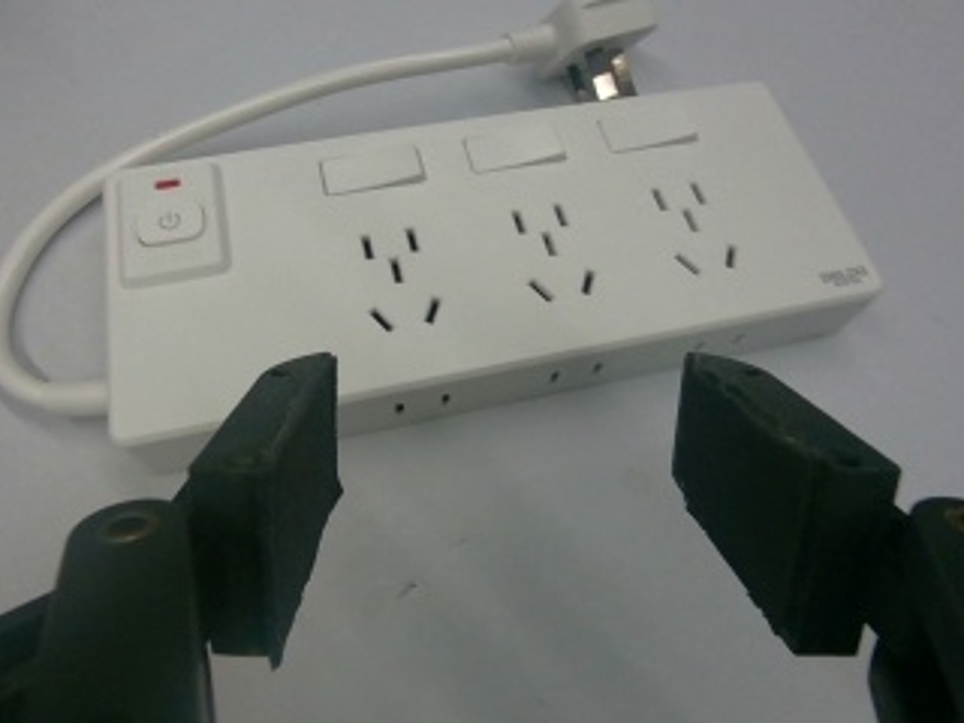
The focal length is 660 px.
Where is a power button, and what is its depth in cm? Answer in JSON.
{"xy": [170, 218], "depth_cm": 18.0}
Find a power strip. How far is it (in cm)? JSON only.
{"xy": [507, 254], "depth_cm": 18.3}
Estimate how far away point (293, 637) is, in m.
0.160
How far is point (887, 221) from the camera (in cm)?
22.8
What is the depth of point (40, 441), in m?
0.178
